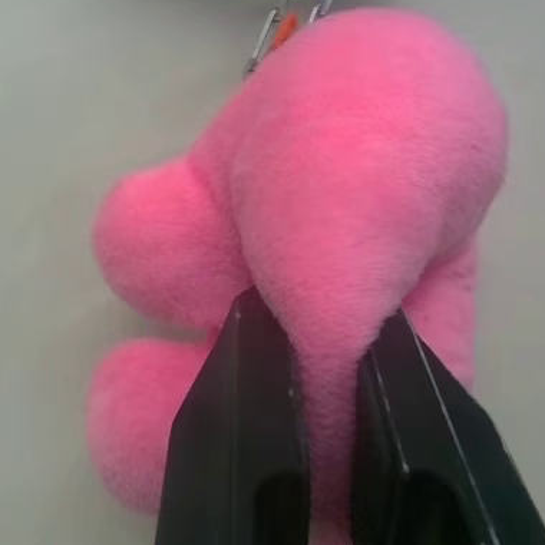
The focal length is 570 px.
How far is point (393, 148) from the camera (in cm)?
7.4
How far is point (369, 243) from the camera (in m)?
0.07
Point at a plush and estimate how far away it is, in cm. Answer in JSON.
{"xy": [337, 190], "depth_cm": 7.2}
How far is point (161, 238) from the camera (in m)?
0.10
